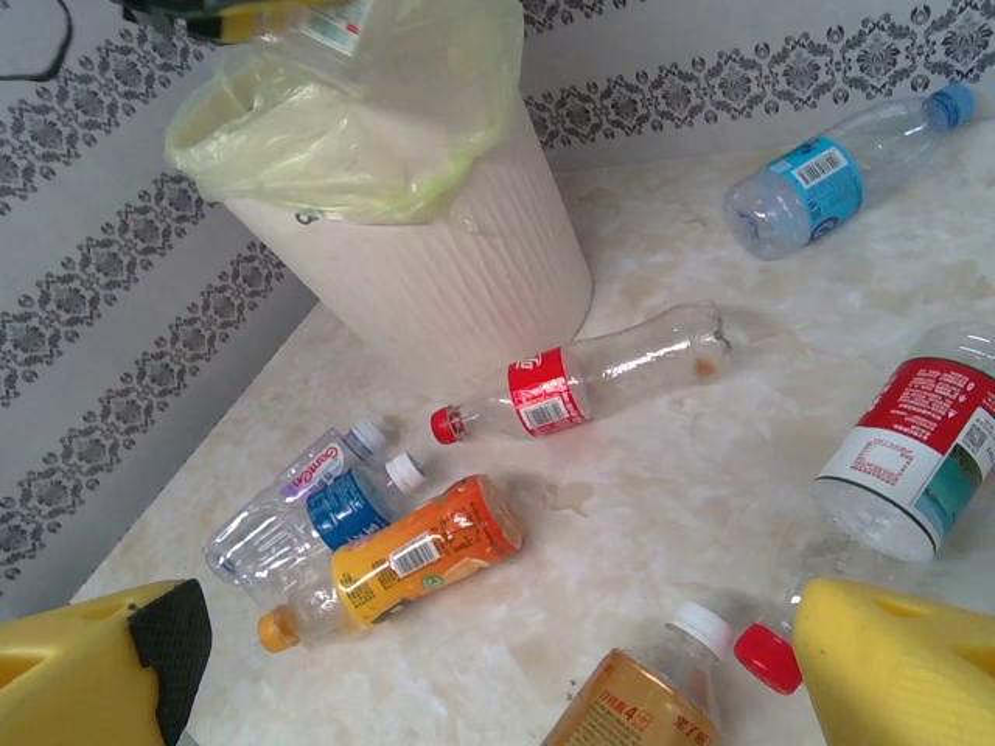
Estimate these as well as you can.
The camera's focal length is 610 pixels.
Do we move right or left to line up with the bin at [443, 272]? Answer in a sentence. For alignment with the bin at [443, 272], the direction of travel is left.
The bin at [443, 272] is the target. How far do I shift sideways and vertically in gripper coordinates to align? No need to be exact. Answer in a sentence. It's 4 cm left and 5 cm down in the gripper's frame.
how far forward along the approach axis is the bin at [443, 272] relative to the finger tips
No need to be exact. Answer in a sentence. Ignoring sideways offset, the bin at [443, 272] is ahead of the fingertips along the approach axis by 37 cm.
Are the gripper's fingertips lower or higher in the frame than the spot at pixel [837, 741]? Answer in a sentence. In the frame, the gripper's fingertips appear higher than the spot at pixel [837, 741].
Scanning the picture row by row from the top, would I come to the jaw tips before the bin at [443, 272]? No.
